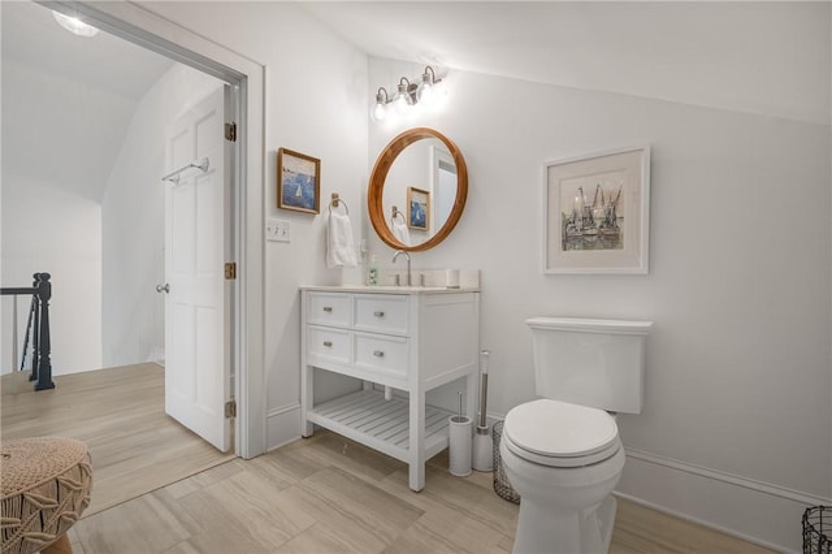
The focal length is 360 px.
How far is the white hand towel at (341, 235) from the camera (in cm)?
221.9
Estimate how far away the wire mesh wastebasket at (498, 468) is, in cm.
155.6
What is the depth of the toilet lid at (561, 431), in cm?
113.5
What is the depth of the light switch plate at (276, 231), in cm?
196.5
